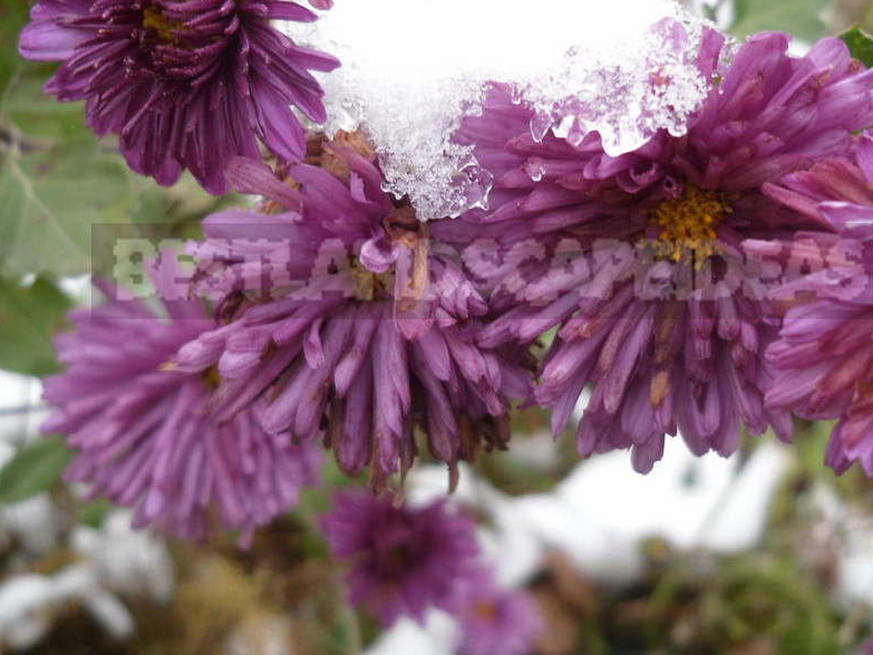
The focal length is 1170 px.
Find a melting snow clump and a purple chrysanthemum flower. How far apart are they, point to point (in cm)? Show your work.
Melting snow clump: pixel (507, 47), depth ≈ 15.3 cm
Purple chrysanthemum flower: pixel (661, 244), depth ≈ 14.8 cm
Gap across the image ≈ 3.2 cm
Depth gap = 15.3 − 14.8 = 0.5 cm
Distance = √(gap across the image² + depth gap²) = √(3.2² + 0.5²) = 3.2 cm
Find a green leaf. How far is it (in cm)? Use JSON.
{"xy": [50, 209], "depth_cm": 19.9}
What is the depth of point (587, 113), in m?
0.141
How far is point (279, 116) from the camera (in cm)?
14.8
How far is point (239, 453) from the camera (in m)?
0.195
